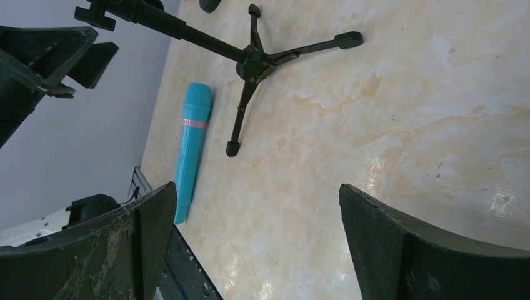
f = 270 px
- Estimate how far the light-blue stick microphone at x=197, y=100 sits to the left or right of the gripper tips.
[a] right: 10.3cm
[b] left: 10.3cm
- b
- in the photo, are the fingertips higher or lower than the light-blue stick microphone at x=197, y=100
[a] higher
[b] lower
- b
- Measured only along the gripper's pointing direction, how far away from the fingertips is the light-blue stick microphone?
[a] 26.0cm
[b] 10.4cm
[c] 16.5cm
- a
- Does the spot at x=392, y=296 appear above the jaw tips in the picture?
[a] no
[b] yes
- a
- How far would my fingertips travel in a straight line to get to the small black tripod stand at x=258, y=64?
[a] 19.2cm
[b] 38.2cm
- a
